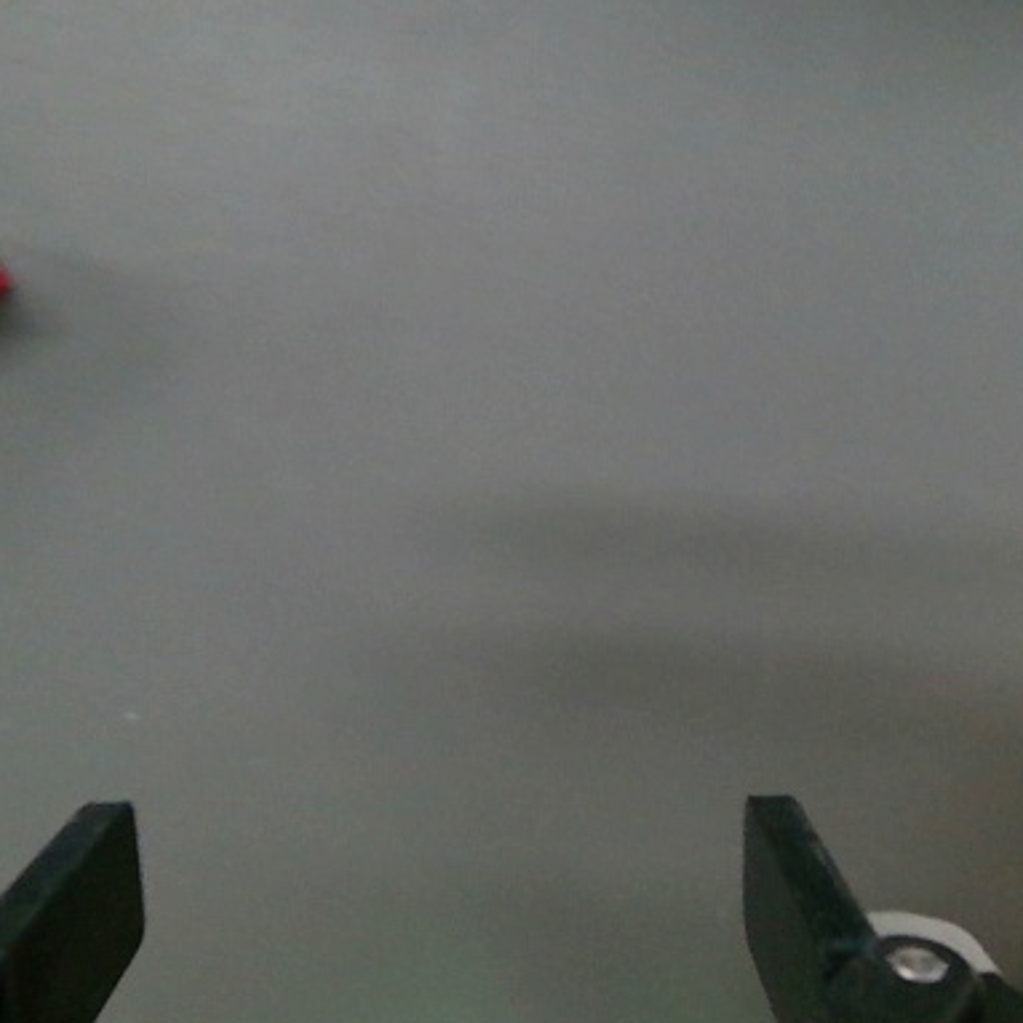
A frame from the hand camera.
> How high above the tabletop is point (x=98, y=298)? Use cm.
around 0 centimetres
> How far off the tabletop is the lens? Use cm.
around 58 centimetres
